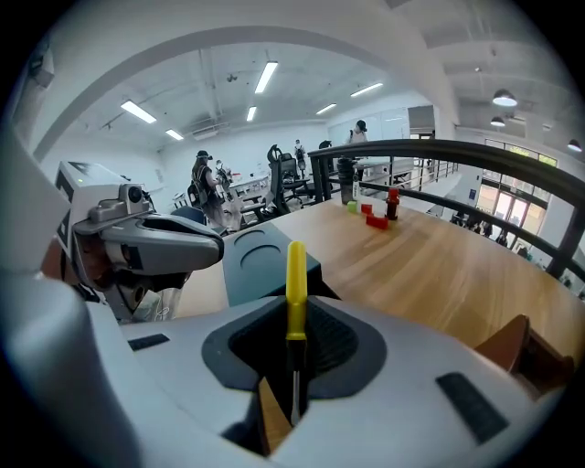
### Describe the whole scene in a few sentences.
A gripper holds a yellow-handled screwdriver beside a wooden table with a dark grey-green case and some small red and green items on it. Another robotic device or gripper is visible on the left. Behind the table is a bright white room with people, office chairs, ceiling lights and a black railing.

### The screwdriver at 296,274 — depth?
118 mm.

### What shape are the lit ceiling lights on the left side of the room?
They are long, narrow rectangles.

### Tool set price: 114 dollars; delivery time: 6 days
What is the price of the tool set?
The tool set costs 114 dollars.

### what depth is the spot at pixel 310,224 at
502 mm.

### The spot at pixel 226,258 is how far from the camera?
275 mm.

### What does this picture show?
It shows a wide-angle view from a gripper holding a screwdriver at a wooden table in a bright, open workspace.

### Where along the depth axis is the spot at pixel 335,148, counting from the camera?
846 mm.

